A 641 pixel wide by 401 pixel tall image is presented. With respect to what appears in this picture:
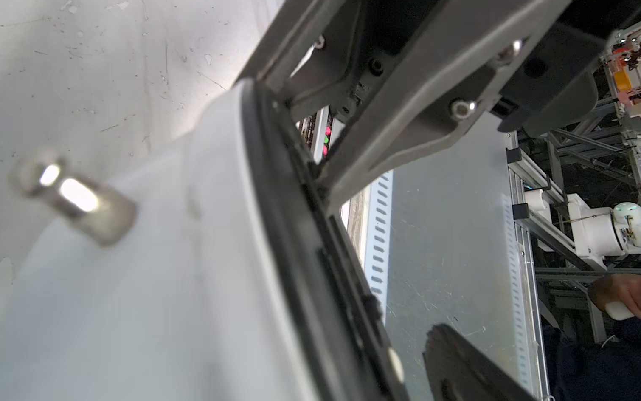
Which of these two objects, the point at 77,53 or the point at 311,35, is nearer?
the point at 311,35

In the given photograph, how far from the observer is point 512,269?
0.595m

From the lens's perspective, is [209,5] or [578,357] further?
[578,357]

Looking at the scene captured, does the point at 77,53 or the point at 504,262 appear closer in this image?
the point at 77,53

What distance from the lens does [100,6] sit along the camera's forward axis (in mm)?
195

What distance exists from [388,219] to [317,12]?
0.323 m

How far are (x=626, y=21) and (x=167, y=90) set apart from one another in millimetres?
253

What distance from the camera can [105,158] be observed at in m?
0.186

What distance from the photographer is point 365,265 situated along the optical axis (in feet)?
1.109

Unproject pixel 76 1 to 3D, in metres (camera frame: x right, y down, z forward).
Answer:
(-0.180, -0.137, 0.185)

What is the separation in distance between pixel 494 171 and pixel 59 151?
69.8cm

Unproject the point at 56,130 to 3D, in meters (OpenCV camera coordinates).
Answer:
(-0.174, -0.043, 0.169)

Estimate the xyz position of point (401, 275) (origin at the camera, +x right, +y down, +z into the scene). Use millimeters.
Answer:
(98, 85, 376)

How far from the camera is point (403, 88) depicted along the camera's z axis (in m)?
0.067

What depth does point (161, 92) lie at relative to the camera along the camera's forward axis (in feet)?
0.710

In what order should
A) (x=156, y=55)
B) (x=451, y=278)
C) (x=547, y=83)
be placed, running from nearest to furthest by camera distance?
(x=547, y=83) < (x=156, y=55) < (x=451, y=278)

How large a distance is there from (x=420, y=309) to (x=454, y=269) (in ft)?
0.338

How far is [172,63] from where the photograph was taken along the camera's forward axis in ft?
0.740

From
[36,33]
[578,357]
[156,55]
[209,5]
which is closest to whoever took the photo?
[36,33]

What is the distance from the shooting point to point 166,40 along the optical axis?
0.225 meters

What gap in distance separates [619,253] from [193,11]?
104.1cm

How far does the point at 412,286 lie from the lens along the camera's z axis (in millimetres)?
386
